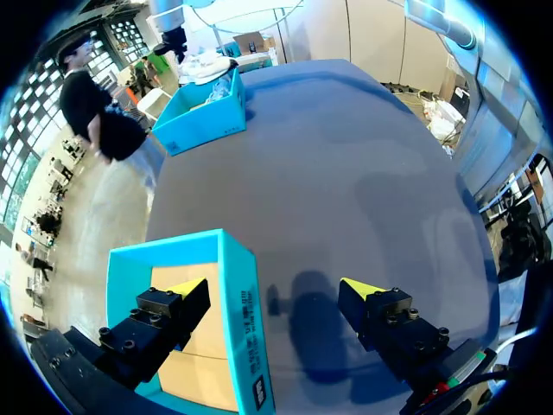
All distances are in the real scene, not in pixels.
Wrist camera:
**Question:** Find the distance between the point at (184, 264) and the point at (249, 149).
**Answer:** approximately 35.5 centimeters

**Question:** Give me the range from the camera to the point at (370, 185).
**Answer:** approximately 37.9 centimeters

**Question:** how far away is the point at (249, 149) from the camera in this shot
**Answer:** approximately 50.6 centimeters

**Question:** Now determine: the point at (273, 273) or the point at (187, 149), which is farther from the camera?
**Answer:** the point at (187, 149)

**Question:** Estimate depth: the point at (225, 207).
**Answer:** approximately 42.7 centimeters

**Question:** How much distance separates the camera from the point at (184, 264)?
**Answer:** approximately 36.4 centimeters

